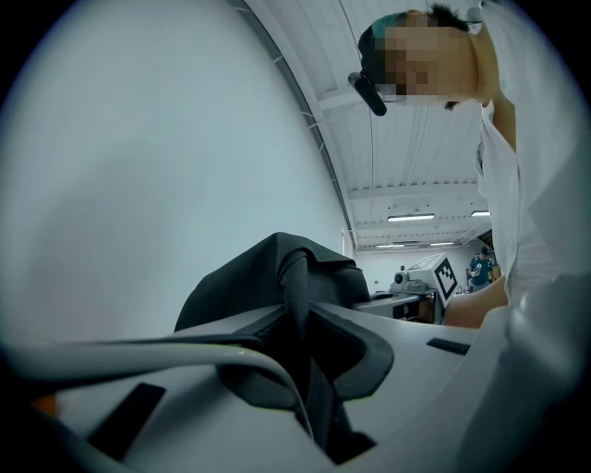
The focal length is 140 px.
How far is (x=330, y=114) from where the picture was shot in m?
1.233

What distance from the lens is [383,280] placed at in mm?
4976

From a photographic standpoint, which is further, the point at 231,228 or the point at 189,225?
the point at 231,228

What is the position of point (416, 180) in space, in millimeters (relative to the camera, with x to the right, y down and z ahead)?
(2207, -1015, 2006)

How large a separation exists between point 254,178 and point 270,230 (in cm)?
23.5

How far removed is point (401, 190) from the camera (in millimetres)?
2252

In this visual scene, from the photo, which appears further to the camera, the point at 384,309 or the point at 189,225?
the point at 189,225

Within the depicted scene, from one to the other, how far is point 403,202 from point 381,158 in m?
1.624

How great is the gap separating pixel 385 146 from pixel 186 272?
2342 millimetres

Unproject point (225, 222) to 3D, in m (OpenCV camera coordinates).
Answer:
(-0.226, -0.042, 0.411)

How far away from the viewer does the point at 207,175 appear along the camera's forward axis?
1.150 feet

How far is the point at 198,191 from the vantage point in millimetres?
327

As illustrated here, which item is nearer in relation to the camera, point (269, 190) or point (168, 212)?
point (168, 212)

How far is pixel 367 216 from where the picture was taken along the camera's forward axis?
3.697m

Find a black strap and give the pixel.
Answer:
(297,286)

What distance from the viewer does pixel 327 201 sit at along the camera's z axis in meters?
1.792

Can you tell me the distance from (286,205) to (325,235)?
2.913ft

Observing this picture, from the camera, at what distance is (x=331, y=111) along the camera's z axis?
1197 millimetres
